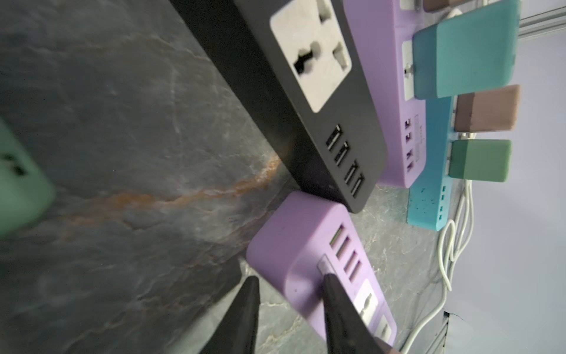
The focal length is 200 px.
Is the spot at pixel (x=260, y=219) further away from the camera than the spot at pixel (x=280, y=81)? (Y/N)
Y
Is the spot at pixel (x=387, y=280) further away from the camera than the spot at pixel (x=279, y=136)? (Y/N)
Y
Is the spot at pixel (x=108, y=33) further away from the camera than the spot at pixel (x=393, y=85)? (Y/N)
N
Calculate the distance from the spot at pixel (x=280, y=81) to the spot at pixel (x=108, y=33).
About 2.2 inches
